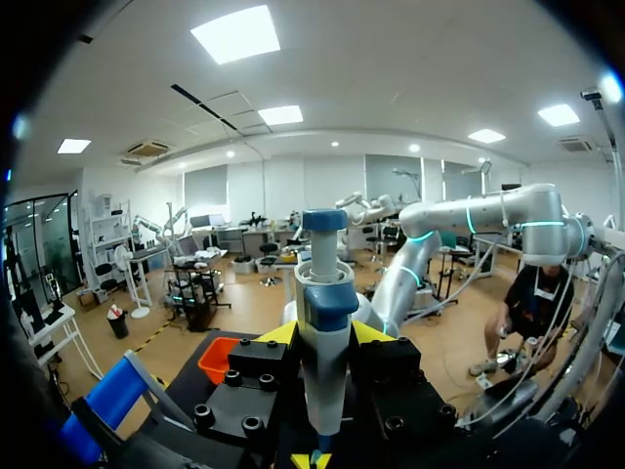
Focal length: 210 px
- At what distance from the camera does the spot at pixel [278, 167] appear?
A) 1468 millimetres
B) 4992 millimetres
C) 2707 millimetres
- B
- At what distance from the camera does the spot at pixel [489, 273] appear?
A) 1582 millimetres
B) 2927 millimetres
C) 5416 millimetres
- B
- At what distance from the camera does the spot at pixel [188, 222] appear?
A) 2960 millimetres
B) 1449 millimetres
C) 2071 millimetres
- A
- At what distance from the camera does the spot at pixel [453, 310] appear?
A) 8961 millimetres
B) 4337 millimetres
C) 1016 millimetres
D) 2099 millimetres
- D
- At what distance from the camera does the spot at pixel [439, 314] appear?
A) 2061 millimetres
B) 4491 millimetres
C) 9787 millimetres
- A
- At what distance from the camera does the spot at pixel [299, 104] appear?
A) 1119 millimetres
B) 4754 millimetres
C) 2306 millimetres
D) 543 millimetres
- C
